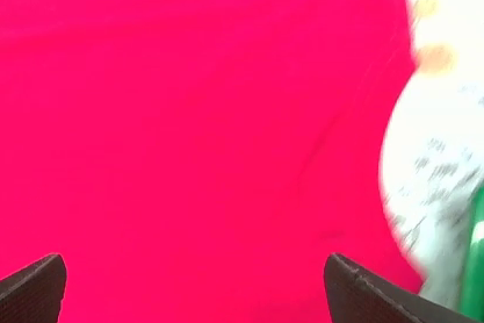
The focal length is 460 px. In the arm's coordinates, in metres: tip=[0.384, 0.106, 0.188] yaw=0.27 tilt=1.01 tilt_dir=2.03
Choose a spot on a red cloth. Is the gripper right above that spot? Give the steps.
Red cloth: at (129, 132)
Where the gripper would land: (269, 259)
Error right in the image ≈ -0.106 m
Error up in the image ≈ 0.099 m
Image right, in the arm's axes = (cos(yaw), sin(yaw)) = (cos(0.27), sin(0.27)) = (0.964, 0.267)
Image up, in the arm's axes = (-sin(yaw), cos(yaw)) = (-0.267, 0.964)
Move = error right × image right + error up × image up = -0.106 × (0.964, 0.267) + 0.099 × (-0.267, 0.964) = (-0.129, 0.067) m
Goal = tip + move = (0.384, 0.106) + (-0.129, 0.067) = (0.255, 0.173) m
Distance to move = √((-0.129)² + 0.067²) = 0.145 m
Lined up (within 0.02 m)? 0.145 ≥ 0.02, so no
